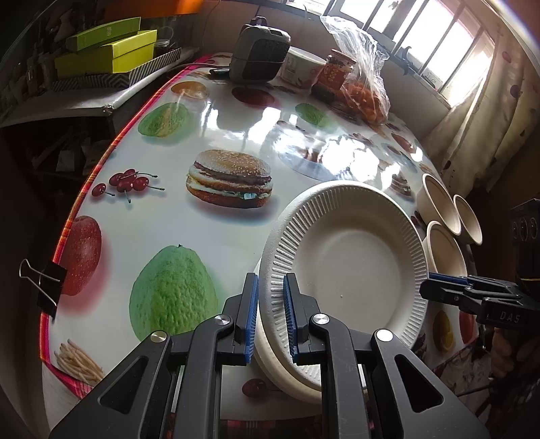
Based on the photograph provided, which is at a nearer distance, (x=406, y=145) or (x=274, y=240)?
(x=274, y=240)

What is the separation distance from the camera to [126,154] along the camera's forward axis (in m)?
0.19

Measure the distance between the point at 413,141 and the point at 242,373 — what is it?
72.6 centimetres

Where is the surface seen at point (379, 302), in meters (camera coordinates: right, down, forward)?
(0.096, 0.065, 0.152)

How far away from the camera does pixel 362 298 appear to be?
149 mm

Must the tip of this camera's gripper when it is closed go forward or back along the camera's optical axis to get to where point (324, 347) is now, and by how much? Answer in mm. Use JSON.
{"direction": "back", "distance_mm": 64}

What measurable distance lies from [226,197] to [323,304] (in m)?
0.14

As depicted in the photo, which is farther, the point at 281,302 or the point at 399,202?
the point at 399,202

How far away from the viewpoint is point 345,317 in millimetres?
140

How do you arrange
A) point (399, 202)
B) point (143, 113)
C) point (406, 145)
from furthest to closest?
point (406, 145) → point (399, 202) → point (143, 113)

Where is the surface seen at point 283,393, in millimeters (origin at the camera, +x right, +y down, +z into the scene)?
(12, 137, 129)

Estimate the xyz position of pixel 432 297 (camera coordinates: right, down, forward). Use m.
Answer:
(0.145, 0.062, 0.133)

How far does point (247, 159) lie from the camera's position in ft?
0.79

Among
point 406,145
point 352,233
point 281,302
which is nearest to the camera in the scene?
point 281,302

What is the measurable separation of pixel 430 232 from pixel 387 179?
0.430ft

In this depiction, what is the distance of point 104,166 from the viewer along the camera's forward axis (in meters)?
0.18

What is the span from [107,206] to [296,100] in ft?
1.27

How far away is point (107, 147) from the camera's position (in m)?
0.19

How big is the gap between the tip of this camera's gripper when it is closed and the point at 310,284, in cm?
3.1

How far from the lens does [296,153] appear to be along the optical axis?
274 mm

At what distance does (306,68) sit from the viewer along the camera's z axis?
0.38 metres

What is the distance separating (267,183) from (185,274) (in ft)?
0.43

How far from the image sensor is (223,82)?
1.102 feet

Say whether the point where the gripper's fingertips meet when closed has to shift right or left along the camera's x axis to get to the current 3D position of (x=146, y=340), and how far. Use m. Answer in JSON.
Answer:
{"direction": "left", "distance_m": 0.046}

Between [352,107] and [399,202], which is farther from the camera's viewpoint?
[352,107]

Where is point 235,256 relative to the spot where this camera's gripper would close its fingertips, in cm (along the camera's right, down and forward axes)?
(-2.9, -0.9, 4.8)

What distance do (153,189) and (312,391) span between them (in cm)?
22.8
